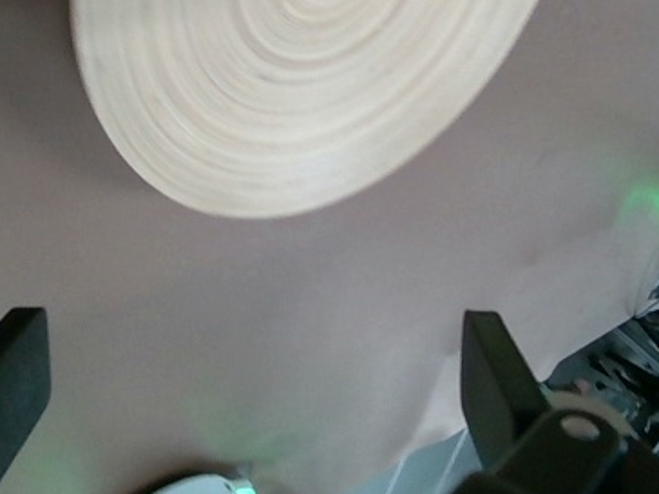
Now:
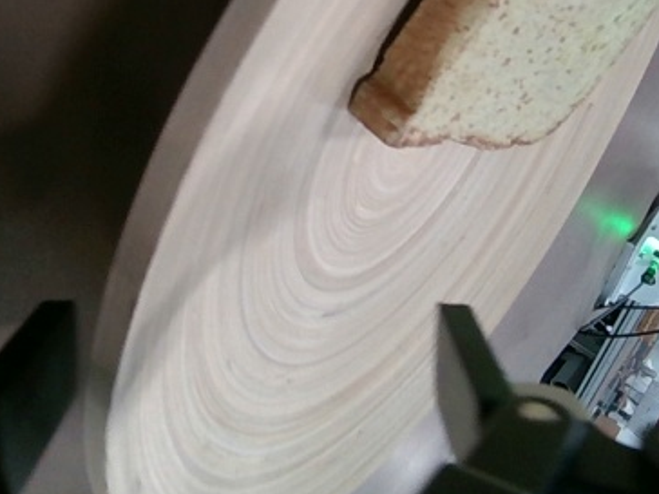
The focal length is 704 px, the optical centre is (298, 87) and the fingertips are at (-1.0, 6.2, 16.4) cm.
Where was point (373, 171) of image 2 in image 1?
out of view
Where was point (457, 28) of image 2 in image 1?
out of view
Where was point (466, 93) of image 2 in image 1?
out of view
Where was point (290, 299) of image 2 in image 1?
[234, 53]
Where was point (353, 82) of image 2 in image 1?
out of view
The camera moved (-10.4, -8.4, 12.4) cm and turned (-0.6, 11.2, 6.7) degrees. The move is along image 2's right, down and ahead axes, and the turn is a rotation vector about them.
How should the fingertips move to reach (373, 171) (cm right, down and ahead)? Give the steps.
Same point in image 1: out of view, so can't triangulate
Depth ≈ 23.5 cm
Right of the camera = (x - centre x) × depth / focal length = (373 - 298) × 23.5 / 704 = 2.5 cm
Down from the camera = (y - centre y) × depth / focal length = (171 - 87) × 23.5 / 704 = 2.8 cm
From the fingertips = (right, down, depth) - fingertips = (2.5, 2.8, 23.5) - (-1.0, 6.2, 16.4) = (3.5, -3.4, 7.1) cm
If I closed now, would that point be between the fingertips? no
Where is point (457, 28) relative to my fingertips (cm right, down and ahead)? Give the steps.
Same point in image 1: out of view, so can't triangulate
Depth ≈ 18.4 cm
Right of the camera = (x - centre x) × depth / focal length = (457 - 298) × 18.4 / 704 = 4.2 cm
Down from the camera = (y - centre y) × depth / focal length = (28 - 87) × 18.4 / 704 = -1.5 cm
From the fingertips = (right, down, depth) - fingertips = (4.2, -1.5, 18.4) - (-1.0, 6.2, 16.4) = (5.2, -7.7, 2.0) cm
If I closed now, would that point be between the fingertips? no
